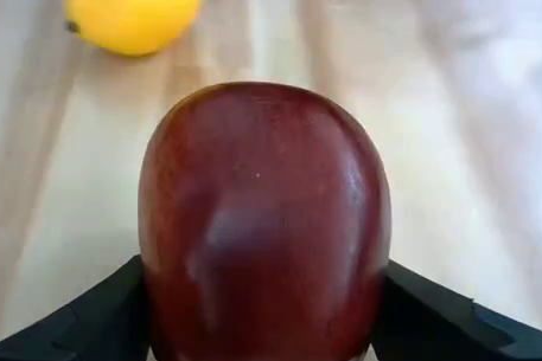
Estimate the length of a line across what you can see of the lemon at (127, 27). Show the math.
Real size ≈ 5.3 cm
Endpoints: (69, 27), (186, 27)
Size in the image = 186 − 69 = 117 px
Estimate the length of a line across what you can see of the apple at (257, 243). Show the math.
Real size ≈ 5.3 cm
Endpoints: (140, 243), (388, 243)
Size in the image = 388 − 140 = 248 px
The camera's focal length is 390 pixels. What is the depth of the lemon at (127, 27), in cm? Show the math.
Depth = focal length × real size ÷ size in the image = 390 × 5.3 ÷ 117 = 17.7 cm
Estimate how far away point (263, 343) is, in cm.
7.2
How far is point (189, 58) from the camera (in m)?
0.197
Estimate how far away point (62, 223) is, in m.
0.144
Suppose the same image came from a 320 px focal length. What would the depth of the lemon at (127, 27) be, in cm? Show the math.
Depth = focal length × real size ÷ size in the image = 320 × 5.3 ÷ 117 = 14.5 cm
